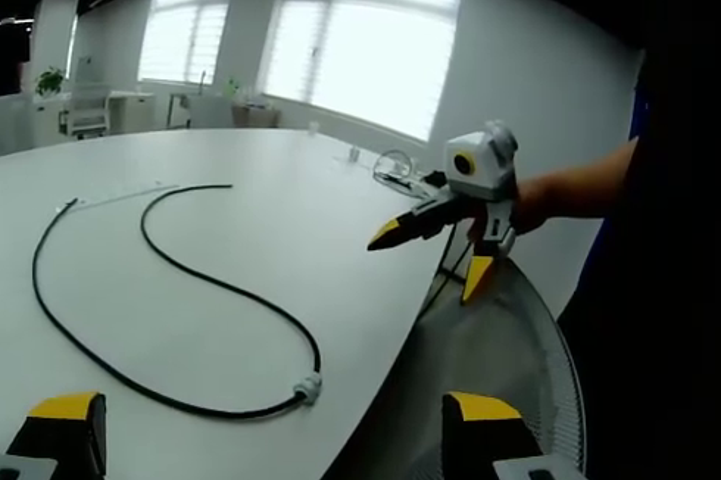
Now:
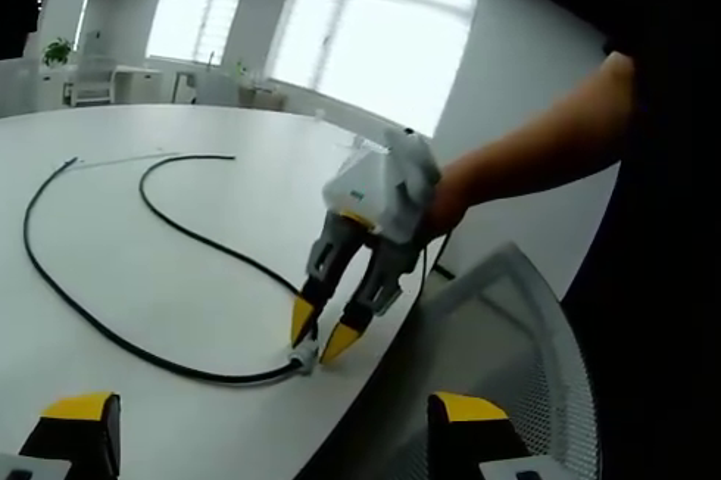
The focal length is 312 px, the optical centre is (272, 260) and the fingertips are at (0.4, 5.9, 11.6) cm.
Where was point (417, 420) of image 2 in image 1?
[417, 442]
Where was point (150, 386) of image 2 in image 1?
[159, 423]
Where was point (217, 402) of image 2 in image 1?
[223, 437]
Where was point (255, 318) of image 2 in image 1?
[257, 353]
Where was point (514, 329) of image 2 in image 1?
[509, 352]
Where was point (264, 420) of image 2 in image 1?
[269, 452]
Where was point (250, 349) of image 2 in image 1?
[253, 385]
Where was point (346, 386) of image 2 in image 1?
[348, 413]
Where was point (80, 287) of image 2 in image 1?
[89, 332]
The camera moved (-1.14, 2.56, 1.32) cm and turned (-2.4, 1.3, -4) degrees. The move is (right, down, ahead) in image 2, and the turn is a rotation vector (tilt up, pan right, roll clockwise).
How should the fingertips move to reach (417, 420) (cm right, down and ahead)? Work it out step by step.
Match in image 1: (417, 442)
Lens distortion: too large to triangulate
Depth ≈ 23.0 cm
Right of the camera ≈ 12.9 cm
Down from the camera ≈ 14.2 cm
From the fingertips = (right, down, depth) − fingertips = (12.9, 14.2, 23.0) − (0.4, 5.9, 11.6) = (12.5, 8.3, 11.4) cm
Would closing now pinch that exact spot? no
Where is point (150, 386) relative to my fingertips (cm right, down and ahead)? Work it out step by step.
Match in image 1: (159, 423)
Lens distortion: too large to triangulate
Depth ≈ 21.7 cm
Right of the camera ≈ -9.6 cm
Down from the camera ≈ 9.9 cm
From the fingertips = (right, down, depth) − fingertips = (-9.6, 9.9, 21.7) − (0.4, 5.9, 11.6) = (-10.0, 4.0, 10.1) cm
Would closing now pinch that exact spot? no
